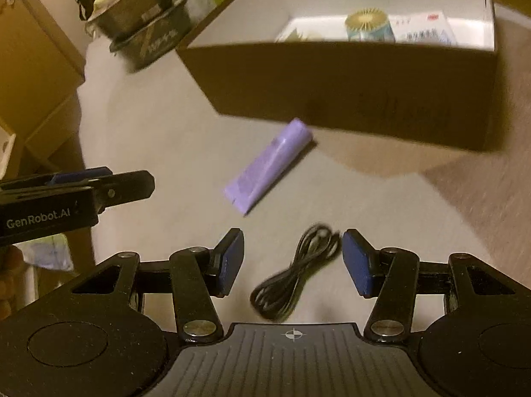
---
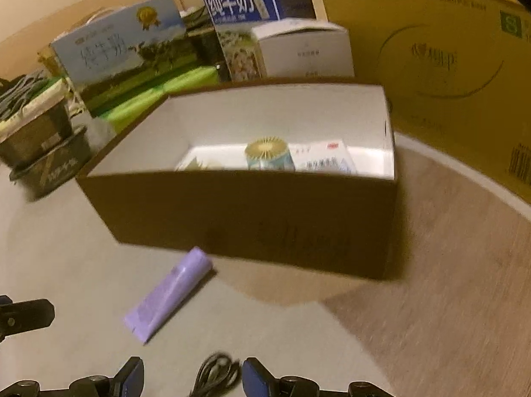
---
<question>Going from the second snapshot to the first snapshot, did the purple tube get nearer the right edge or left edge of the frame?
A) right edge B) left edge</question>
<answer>A)</answer>
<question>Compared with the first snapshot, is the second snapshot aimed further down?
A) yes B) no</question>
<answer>B)</answer>
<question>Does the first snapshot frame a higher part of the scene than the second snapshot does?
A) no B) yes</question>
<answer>A)</answer>
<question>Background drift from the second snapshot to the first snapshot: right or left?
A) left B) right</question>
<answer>B)</answer>
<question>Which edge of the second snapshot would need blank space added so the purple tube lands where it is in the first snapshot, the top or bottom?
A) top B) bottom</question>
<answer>B)</answer>
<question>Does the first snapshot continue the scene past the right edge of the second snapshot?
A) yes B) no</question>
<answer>B)</answer>
